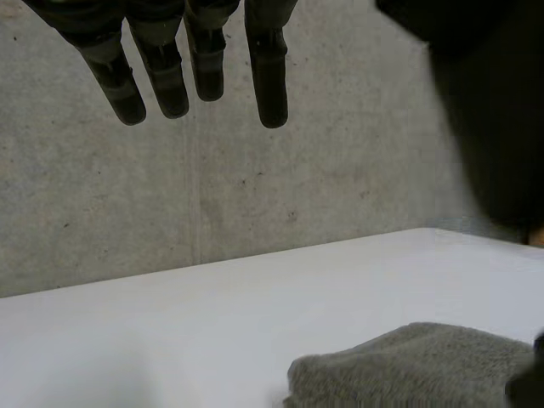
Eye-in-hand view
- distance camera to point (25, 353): 14 in
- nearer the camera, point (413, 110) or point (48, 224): point (48, 224)
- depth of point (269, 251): 28 in
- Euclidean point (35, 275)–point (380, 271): 22 in
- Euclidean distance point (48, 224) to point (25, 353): 9 in
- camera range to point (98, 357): 13 in
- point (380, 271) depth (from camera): 22 in
